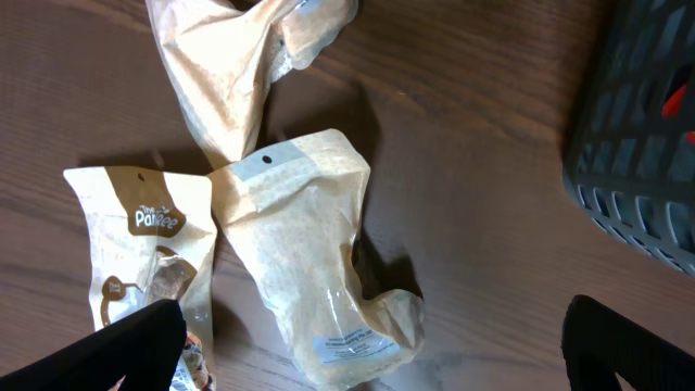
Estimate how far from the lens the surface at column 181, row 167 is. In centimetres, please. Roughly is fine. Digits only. 32
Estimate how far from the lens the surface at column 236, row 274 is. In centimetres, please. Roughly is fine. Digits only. 32
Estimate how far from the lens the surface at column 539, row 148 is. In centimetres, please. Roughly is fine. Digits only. 29
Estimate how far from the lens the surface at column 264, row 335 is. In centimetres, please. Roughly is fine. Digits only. 33
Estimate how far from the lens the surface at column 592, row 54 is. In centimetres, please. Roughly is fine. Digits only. 28
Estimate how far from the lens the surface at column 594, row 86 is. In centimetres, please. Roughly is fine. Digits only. 27
